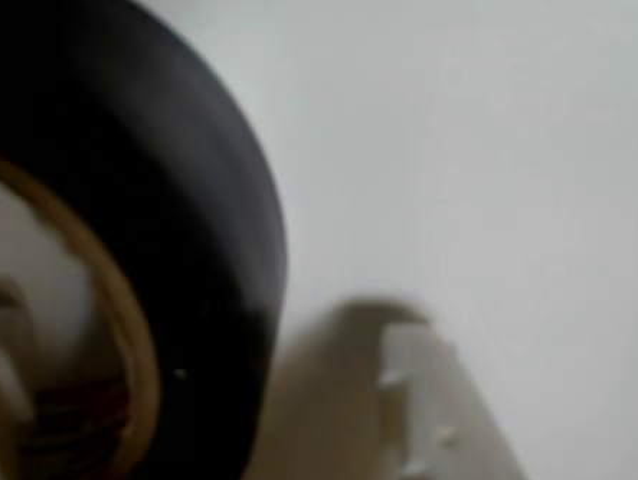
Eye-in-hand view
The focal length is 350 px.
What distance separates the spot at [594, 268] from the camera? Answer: 4.0 in
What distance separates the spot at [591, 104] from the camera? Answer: 3.6 in
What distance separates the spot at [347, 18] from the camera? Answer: 3.4 in
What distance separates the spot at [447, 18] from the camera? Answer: 3.4 in
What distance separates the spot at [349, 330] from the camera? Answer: 4.1 in
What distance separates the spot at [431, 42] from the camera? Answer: 3.5 in
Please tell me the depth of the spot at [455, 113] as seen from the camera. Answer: 3.6 in
